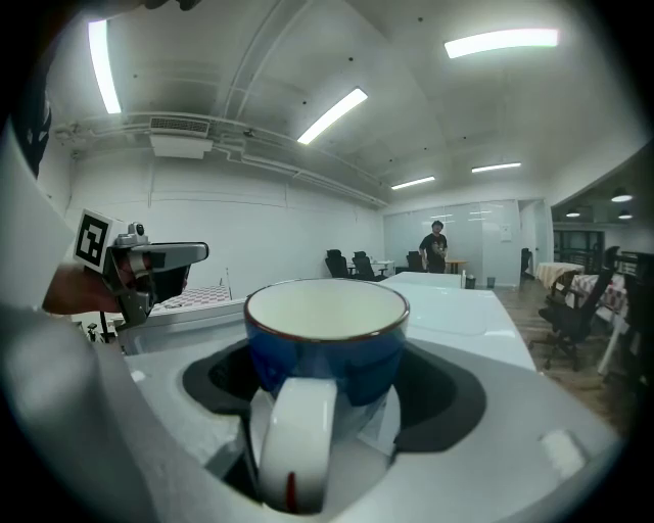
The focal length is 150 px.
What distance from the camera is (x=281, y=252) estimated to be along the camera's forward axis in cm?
340.2

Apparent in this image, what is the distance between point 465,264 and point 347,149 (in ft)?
15.922

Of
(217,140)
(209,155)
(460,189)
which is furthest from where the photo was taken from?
(460,189)

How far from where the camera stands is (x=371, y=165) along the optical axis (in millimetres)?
4477

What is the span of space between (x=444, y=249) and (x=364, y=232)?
293.8 cm

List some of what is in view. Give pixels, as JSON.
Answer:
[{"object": "cup", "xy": [327, 342]}]

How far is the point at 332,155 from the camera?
2848 mm

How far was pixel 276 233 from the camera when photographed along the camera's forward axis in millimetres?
3313

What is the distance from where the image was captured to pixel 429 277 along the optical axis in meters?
1.734

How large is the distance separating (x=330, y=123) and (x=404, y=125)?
85.48 inches

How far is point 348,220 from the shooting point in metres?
4.840

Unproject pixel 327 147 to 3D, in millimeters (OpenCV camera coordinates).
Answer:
(-19, -2960, 3497)

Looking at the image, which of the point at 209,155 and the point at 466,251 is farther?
the point at 466,251

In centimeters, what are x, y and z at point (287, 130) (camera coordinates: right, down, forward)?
(-87.4, -281.6, 267.8)

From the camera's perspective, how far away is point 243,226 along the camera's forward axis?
286.1cm

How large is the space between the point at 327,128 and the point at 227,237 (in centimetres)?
313.0

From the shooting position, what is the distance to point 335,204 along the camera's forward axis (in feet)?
14.609

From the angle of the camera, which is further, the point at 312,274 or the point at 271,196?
the point at 312,274
